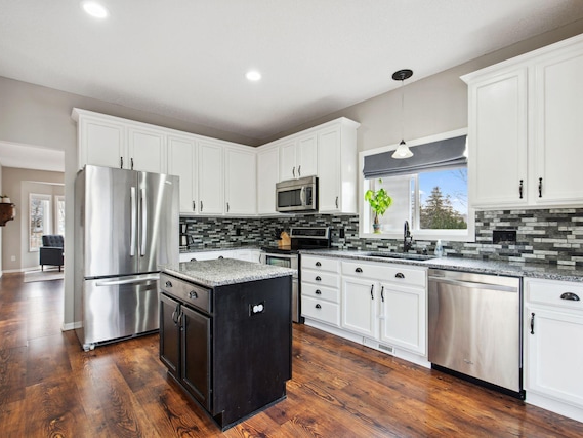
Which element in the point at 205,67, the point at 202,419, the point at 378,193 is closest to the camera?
the point at 202,419

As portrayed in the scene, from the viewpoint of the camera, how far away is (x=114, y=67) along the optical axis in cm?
292

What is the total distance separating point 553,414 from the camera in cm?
196

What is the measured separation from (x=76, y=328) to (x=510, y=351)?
4.24 meters

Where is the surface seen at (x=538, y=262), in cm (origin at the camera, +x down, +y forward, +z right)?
(34, 244, 196)

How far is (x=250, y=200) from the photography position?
4854 mm

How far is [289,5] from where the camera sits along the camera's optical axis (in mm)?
2121

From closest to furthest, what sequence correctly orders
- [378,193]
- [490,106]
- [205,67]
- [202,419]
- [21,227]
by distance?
[202,419] < [490,106] < [205,67] < [378,193] < [21,227]

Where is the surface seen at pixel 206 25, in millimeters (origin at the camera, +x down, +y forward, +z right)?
(-1483, 2329, -652)

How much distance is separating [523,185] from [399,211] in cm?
135

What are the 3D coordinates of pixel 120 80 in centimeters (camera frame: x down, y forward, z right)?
(-146, 320, -181)

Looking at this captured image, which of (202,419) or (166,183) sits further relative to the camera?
(166,183)

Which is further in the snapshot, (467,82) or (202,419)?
(467,82)

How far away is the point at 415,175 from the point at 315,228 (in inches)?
58.5

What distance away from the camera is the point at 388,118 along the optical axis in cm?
349

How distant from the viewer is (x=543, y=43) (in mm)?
2475

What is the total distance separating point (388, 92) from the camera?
3.50 meters

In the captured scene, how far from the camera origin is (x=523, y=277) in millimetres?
2068

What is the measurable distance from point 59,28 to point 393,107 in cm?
315

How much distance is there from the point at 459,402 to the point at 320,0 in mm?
2904

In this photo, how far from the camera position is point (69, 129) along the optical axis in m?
3.48

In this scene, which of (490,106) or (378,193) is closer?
(490,106)

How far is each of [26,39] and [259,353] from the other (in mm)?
3113
